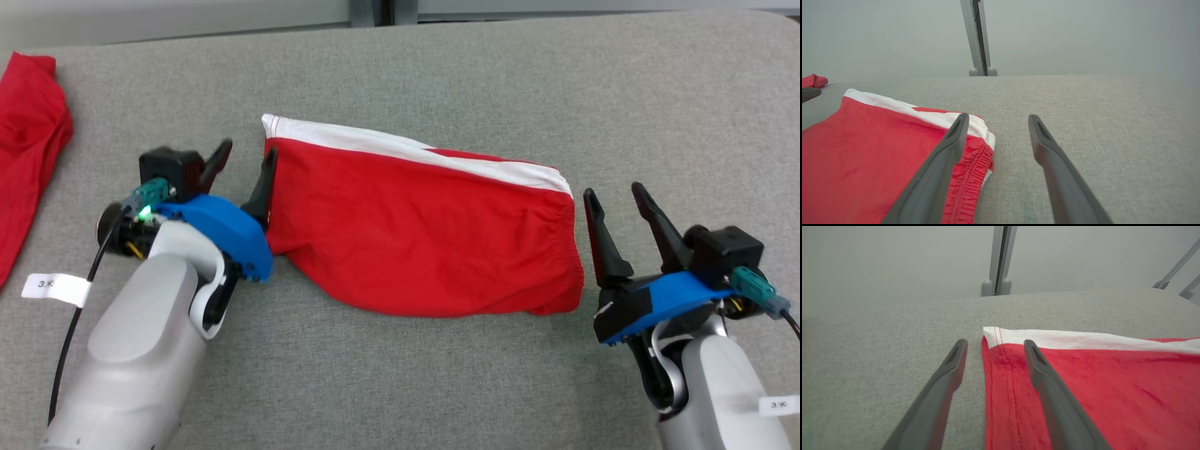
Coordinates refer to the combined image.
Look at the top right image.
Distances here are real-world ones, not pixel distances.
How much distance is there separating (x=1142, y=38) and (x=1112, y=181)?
1.929 feet

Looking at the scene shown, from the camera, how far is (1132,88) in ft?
0.849

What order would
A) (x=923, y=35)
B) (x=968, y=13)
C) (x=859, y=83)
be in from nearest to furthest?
(x=859, y=83) < (x=968, y=13) < (x=923, y=35)

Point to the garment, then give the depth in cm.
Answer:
[864, 149], 19.8 cm

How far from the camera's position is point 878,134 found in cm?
21.9

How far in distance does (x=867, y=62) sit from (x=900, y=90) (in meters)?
0.526

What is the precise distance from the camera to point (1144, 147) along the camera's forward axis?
16.7 cm

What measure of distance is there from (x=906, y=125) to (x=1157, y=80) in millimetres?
458

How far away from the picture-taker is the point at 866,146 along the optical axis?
0.663 feet

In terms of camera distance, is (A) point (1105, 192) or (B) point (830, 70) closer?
(A) point (1105, 192)

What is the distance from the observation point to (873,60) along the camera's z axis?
0.630 m

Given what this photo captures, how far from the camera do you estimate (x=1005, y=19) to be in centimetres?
49.8

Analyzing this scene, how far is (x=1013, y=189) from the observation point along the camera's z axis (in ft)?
0.471

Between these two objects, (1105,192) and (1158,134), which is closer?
(1105,192)

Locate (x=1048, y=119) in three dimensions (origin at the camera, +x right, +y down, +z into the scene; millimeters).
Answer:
(66, 12, 209)

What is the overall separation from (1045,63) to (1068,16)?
16.5cm

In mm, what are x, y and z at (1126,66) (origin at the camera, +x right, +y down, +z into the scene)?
(475, -163, 550)

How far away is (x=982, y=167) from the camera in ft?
0.478
